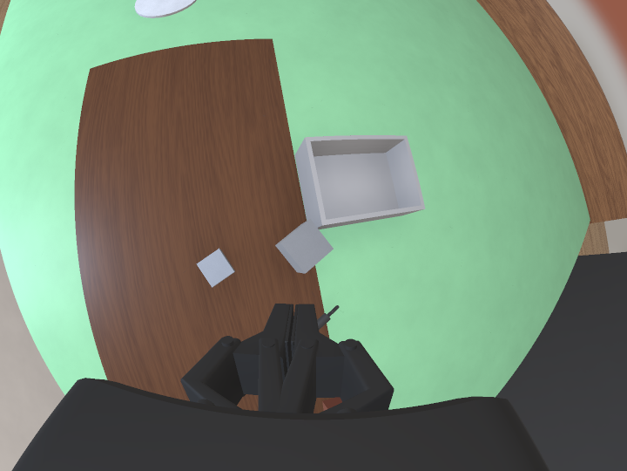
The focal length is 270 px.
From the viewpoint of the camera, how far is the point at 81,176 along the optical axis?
0.193 meters

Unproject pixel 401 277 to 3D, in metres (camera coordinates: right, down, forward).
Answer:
(0.095, 0.046, 0.278)

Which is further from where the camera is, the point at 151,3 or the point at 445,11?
the point at 445,11

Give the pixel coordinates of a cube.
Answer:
[304, 247]

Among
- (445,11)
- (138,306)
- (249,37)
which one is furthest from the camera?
(445,11)

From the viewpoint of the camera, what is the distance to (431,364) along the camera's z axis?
11.05 inches

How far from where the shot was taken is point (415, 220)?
29.1cm

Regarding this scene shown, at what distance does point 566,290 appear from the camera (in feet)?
1.715

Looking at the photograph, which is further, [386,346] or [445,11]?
[445,11]

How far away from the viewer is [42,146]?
179 millimetres

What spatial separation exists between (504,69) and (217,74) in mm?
599

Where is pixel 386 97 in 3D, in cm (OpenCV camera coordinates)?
(9.1, -17.4, 29.9)

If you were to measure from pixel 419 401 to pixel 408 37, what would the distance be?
0.529 meters

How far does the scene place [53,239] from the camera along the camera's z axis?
181mm

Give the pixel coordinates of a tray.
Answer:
(357,179)

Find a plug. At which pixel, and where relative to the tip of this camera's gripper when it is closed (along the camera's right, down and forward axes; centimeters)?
[326, 317], offset (2.0, 3.4, 11.9)

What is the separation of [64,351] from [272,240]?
0.255m

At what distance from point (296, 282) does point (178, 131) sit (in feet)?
0.608

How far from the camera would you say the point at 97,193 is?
0.198 meters

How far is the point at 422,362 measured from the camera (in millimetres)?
277
